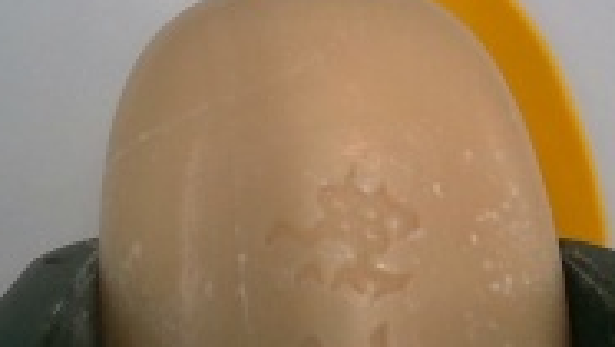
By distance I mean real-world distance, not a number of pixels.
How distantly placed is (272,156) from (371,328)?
21mm

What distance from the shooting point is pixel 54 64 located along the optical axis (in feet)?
0.620

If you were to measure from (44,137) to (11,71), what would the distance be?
0.020 metres

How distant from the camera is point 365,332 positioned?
73 mm

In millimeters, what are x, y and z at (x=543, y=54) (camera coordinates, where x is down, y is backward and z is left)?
(-32, -202, -64)

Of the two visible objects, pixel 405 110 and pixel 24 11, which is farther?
pixel 24 11

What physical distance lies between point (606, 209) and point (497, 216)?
0.428ft

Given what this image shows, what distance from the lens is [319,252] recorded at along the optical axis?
7.4cm

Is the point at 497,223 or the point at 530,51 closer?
the point at 497,223

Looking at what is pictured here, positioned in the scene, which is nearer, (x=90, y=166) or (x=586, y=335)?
(x=586, y=335)

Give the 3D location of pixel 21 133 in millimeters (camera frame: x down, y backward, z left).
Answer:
(-10, -184, 74)

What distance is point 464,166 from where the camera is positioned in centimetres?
8.2

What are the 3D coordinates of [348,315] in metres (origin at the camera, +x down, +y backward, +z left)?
(0.015, -0.073, -0.004)

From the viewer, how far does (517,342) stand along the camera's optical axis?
0.080m

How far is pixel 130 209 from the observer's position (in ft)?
0.267

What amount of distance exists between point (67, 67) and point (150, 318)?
0.129 metres

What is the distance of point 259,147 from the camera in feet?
0.257

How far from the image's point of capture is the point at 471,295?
7.8 centimetres

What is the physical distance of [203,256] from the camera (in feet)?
0.250
